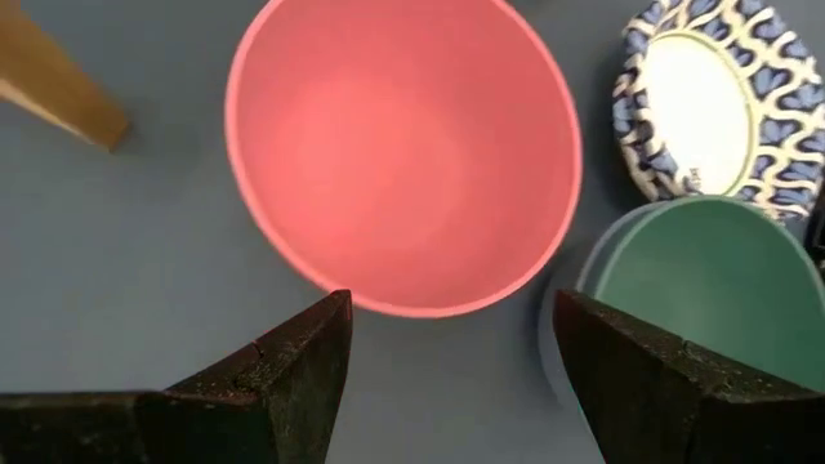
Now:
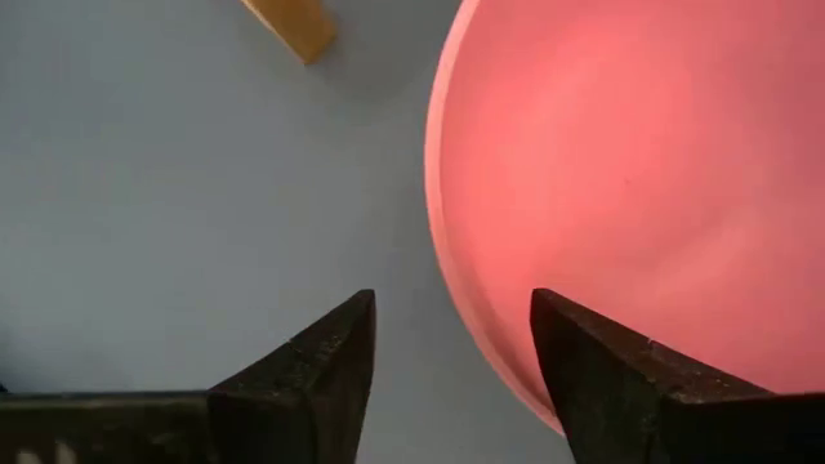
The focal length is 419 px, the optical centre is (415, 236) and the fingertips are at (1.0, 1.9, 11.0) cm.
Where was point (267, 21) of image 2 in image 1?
[72, 124]
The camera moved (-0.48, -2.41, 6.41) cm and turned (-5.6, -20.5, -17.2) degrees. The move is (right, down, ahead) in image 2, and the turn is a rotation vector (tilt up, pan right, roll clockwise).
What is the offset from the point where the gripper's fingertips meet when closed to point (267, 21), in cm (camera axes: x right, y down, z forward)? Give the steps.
In image 1: (72, 124)
Lens distortion: too large to triangulate
Estimated depth ~ 14.2 cm
Right of the camera = (x - centre x) * depth / focal length = (267 - 415) * 14.2 / 419 = -5.0 cm
Down from the camera = (y - centre y) * depth / focal length = (21 - 236) * 14.2 / 419 = -7.3 cm
Offset = (right, down, depth) - fingertips = (-5.0, -7.3, 14.2) - (1.0, 1.9, 11.0) = (-6.0, -9.2, 3.2) cm
Would closing now pinch that exact spot? no
